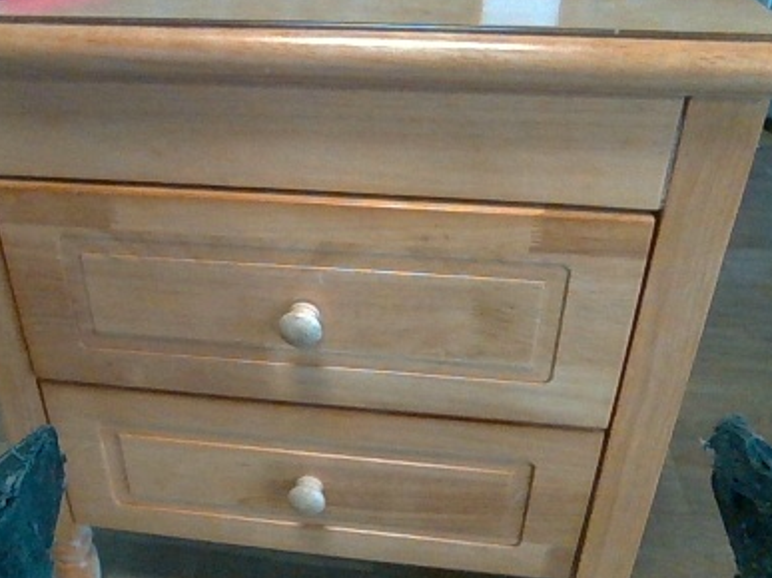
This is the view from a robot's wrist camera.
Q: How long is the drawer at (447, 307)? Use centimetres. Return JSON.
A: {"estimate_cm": 36.9}
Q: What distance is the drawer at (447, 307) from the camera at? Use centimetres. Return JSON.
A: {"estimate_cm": 45.3}
